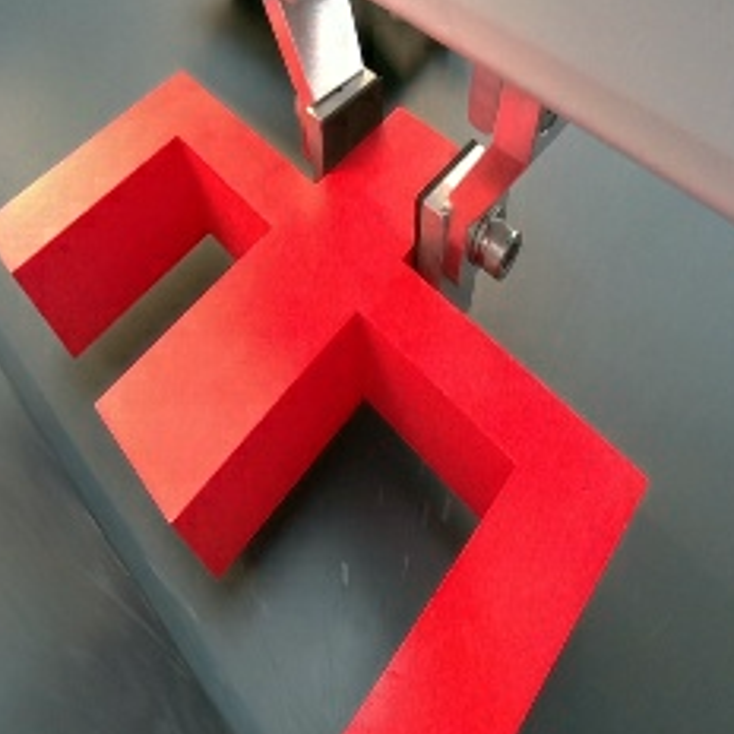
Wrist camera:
- So which is further, the surface at 254,200 or the surface at 580,653? Return JSON.
- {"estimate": "surface at 254,200"}
- How far is the surface at 580,653 from the surface at 387,314, in mm? A rough figure will do. Return JSON.
- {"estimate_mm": 81}
- What is the distance between the camera and the surface at 612,359, in mm? A rough figure will do. Return JSON.
- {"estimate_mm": 159}
- What's nearer the camera in this picture, the surface at 545,590 or the surface at 185,333? Return JSON.
- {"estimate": "surface at 545,590"}
- Calculate the distance from the surface at 612,359 to the surface at 185,333. Report lengths in mm. A rough figure will do. Return JSON.
- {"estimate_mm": 130}
- What's the camera depth reading for the surface at 460,374, in mm? A rough figure will do. Return JSON.
- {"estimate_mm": 118}
- How far from the camera would you say the surface at 387,314 is, in mm? A rough figure will do. Return JSON.
- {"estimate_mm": 126}
